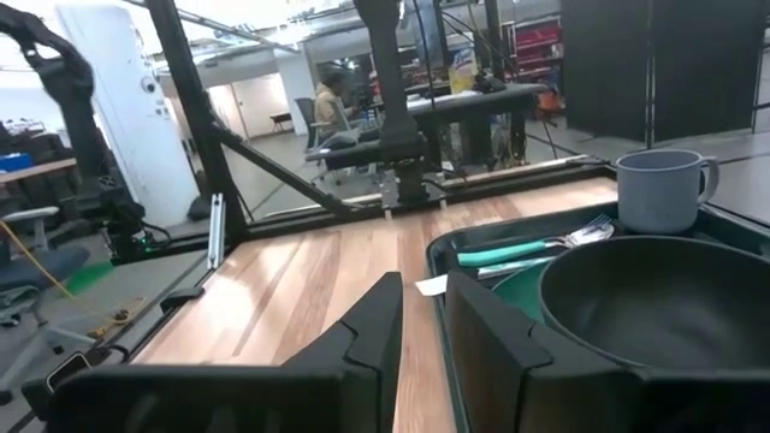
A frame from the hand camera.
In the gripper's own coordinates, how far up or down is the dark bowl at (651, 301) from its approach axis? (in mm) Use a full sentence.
The gripper's vertical error to the dark bowl at (651, 301), expressed in its own frame, is 111 mm down.
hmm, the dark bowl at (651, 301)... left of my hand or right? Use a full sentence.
To line up with the dark bowl at (651, 301), the gripper must shift right.
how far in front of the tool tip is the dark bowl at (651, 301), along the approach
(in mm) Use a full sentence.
In the gripper's forward direction, the gap from the tips to the dark bowl at (651, 301) measures 168 mm.
